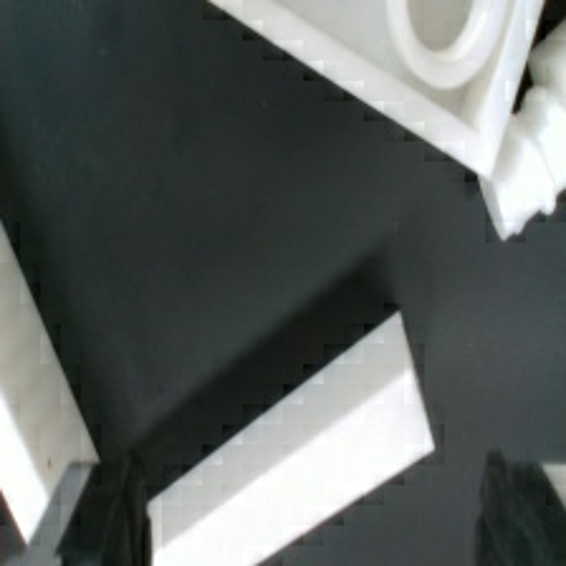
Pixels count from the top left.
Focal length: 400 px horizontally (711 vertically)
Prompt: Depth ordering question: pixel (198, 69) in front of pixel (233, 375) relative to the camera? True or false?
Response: true

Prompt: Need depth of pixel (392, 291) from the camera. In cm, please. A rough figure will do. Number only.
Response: 17

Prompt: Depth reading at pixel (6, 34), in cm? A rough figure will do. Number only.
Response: 17

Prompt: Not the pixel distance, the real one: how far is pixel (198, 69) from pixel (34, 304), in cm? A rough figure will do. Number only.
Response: 10

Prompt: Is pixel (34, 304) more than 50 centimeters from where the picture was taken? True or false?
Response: false

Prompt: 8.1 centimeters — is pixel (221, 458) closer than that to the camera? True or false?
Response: false

